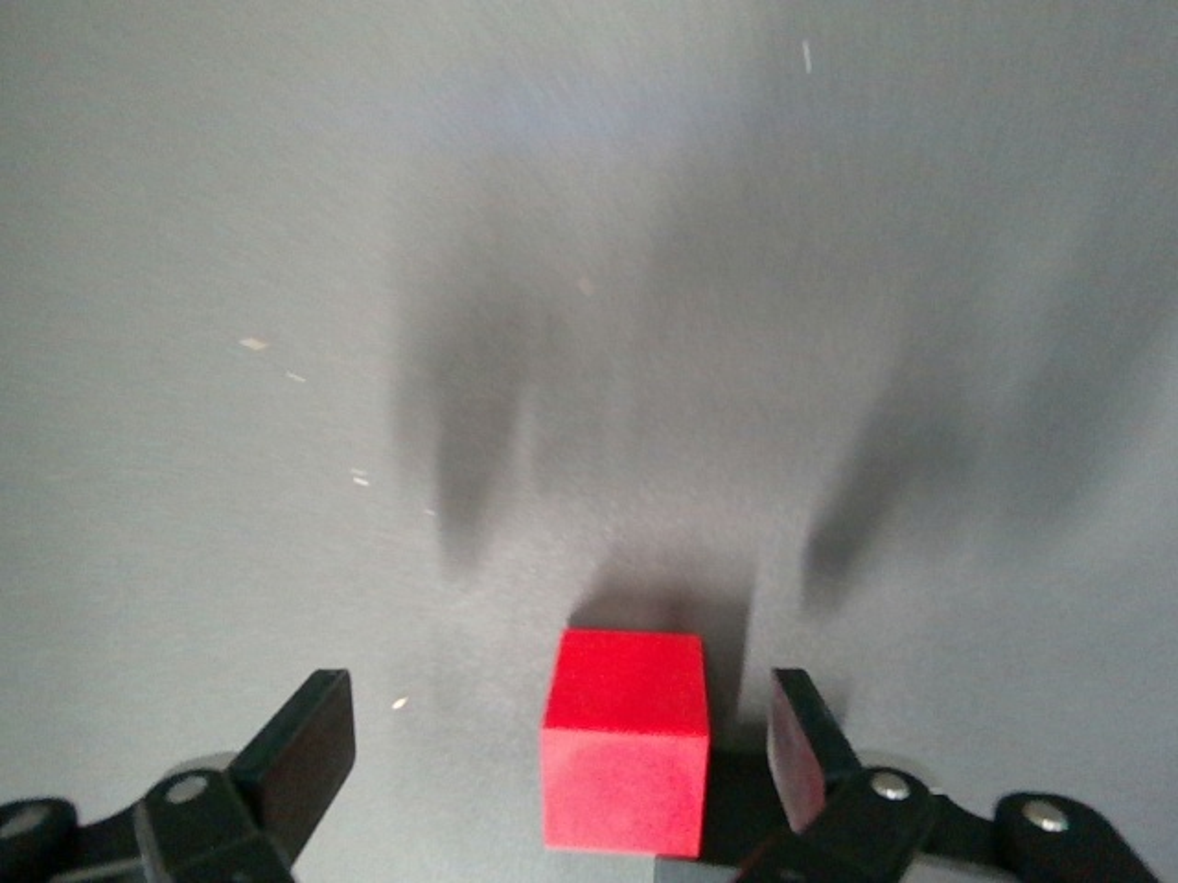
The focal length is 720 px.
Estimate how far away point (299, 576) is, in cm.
18.9
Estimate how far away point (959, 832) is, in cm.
10.0
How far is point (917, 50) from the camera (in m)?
0.135
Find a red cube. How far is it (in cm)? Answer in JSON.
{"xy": [626, 766], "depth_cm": 14.8}
